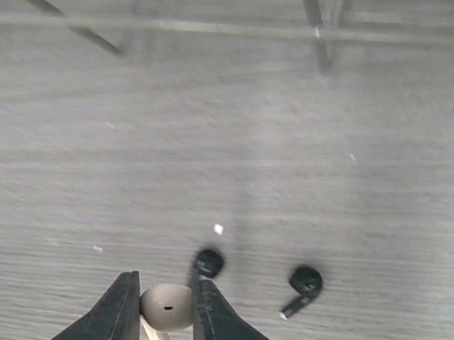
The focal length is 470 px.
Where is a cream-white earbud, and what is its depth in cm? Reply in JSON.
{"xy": [168, 302], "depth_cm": 14.8}
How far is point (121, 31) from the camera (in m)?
0.29
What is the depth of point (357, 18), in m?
0.24
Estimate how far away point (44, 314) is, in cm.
31.4
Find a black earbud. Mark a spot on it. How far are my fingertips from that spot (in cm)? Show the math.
Where the fingertips would meet: at (165, 293), depth ≈ 14.9 cm
Black earbud: at (307, 281), depth ≈ 24.4 cm
Ahead = object depth - fingertip depth = 24.4 - 14.9 = 9.5 cm
Right of the fingertips ≈ 7.2 cm
Down from the fingertips ≈ 0.6 cm
Straight-line distance = √(ahead² + right² + down²) = √(9.5² + 7.2² + 0.6²) = 11.9 cm
